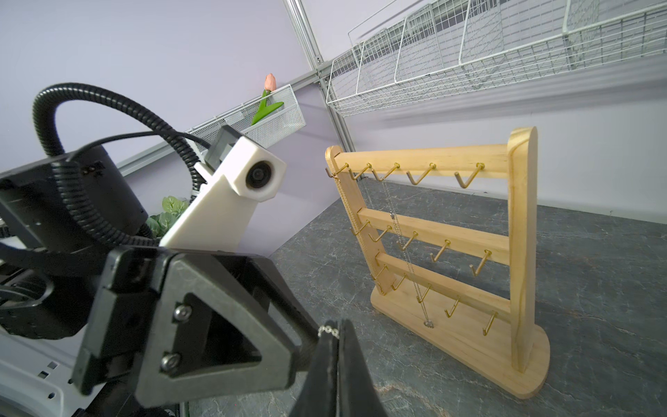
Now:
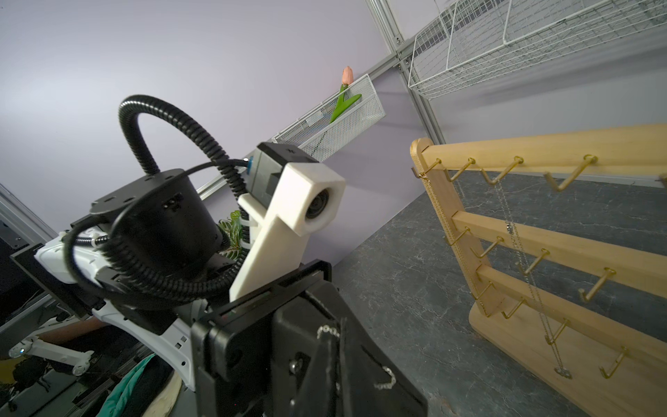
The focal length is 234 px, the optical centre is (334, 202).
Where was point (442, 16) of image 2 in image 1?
[354, 49]
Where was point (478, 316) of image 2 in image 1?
[377, 295]
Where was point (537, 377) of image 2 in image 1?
[414, 333]
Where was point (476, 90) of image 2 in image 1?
[379, 115]
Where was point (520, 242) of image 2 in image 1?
[400, 228]
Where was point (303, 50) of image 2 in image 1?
[224, 48]
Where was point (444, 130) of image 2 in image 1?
[355, 145]
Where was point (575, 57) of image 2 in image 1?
[440, 102]
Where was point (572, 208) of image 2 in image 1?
[440, 211]
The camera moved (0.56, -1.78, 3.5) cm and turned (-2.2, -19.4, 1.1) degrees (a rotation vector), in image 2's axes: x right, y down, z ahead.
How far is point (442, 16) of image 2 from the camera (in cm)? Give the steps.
Match in image 1: (354, 49)
Lens distortion: small, but non-square pixels can throw off triangulation
Depth by eye ≈ 50.4 cm
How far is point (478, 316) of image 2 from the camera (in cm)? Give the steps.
Match in image 1: (377, 295)
Lens distortion: small, but non-square pixels can throw off triangulation
Depth by eye ≈ 35.3 cm
